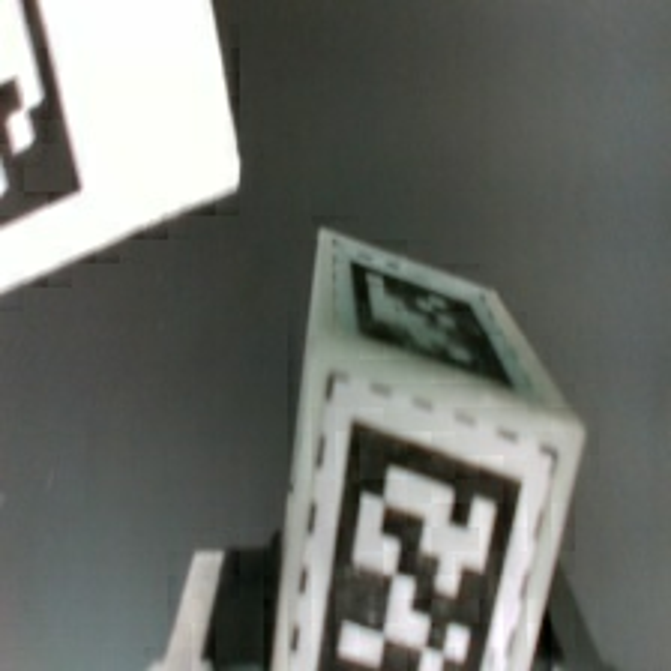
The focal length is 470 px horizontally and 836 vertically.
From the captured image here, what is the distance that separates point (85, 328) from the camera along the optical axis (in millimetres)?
155

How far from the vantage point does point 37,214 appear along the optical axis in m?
0.15

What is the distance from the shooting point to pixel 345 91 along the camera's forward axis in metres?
0.14

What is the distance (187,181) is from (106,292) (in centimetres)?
3.4

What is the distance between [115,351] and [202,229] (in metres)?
0.04

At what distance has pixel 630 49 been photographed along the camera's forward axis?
140 mm

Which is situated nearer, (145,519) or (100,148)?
(100,148)

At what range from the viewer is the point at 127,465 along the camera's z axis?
0.16 meters

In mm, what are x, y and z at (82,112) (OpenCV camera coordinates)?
(-77, -37, 142)

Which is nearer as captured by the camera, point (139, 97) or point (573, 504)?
point (139, 97)

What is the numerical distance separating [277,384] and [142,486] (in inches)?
2.04

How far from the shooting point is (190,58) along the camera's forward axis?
0.14 meters

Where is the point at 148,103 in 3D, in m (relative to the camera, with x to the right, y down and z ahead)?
(-0.057, -0.038, 0.142)

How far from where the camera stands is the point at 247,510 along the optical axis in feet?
0.55

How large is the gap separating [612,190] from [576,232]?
12mm

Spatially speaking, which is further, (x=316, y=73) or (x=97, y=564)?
(x=97, y=564)

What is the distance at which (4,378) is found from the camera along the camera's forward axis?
157 millimetres

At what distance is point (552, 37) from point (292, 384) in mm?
100

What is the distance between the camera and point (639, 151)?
145mm

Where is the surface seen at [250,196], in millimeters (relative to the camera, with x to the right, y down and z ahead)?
(-28, -24, 148)

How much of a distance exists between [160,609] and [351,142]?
0.381 feet
